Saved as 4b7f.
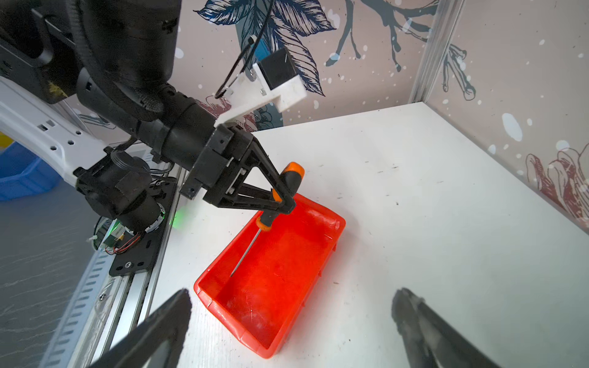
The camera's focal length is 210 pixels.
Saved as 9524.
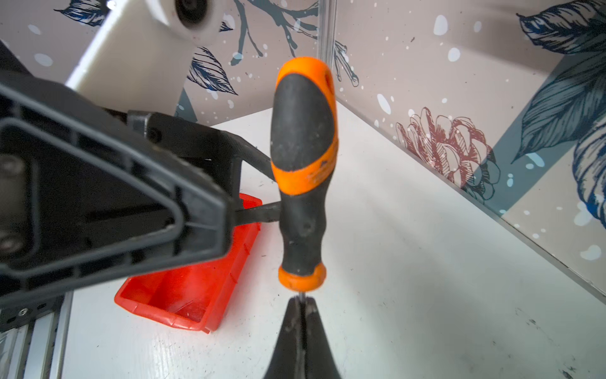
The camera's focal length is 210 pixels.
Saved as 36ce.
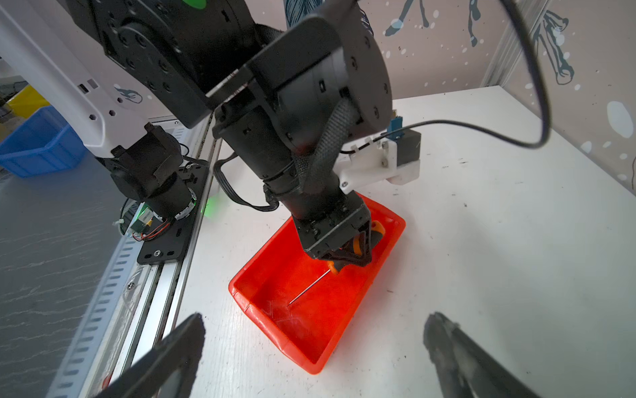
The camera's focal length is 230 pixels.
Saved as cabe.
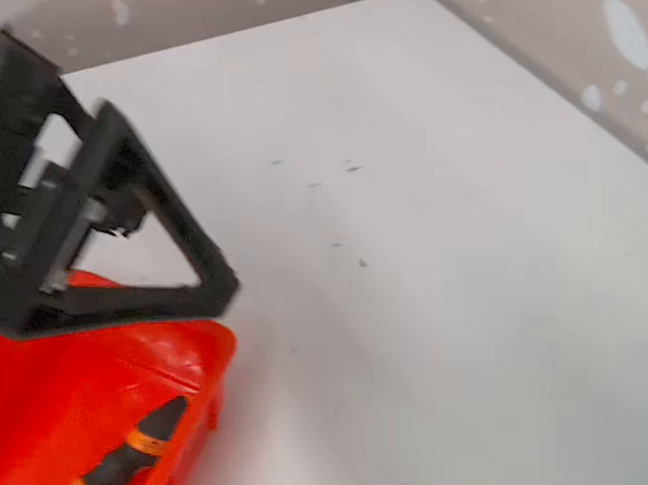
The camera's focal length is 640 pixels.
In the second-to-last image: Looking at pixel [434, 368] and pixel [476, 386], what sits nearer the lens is pixel [476, 386].
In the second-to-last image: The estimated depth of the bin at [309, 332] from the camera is 278 mm.
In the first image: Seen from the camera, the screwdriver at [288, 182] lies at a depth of 223 mm.
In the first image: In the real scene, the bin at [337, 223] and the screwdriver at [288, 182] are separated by 136 mm, point to point.
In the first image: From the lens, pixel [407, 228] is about 366 mm away.
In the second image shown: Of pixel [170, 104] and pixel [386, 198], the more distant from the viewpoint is pixel [386, 198].
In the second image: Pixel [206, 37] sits 123 mm from the camera.
